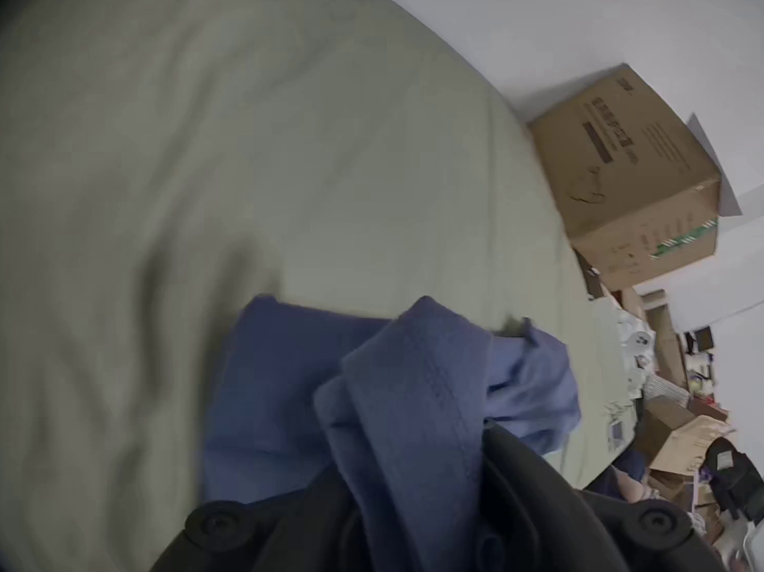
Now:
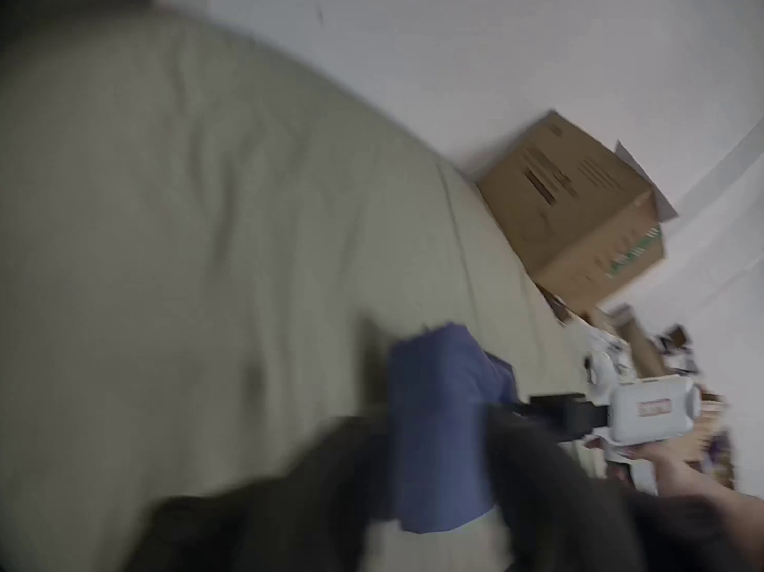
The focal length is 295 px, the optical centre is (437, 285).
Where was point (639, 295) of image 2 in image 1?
[677, 285]
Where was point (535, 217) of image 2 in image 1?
[587, 175]
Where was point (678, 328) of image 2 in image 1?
[707, 330]
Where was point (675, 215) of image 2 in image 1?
[737, 211]
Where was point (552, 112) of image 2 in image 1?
[625, 66]
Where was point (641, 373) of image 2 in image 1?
[660, 368]
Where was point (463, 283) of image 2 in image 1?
[484, 232]
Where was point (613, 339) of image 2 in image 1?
[641, 328]
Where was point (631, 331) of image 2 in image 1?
[661, 319]
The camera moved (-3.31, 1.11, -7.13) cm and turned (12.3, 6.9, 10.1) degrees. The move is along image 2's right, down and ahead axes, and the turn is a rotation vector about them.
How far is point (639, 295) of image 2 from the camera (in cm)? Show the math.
Same point in image 1: (677, 285)
Lens distortion: too large to triangulate
Depth ≈ 245.5 cm
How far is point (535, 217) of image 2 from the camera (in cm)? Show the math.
Same point in image 1: (587, 175)
Lens distortion: too large to triangulate
Depth ≈ 98.0 cm
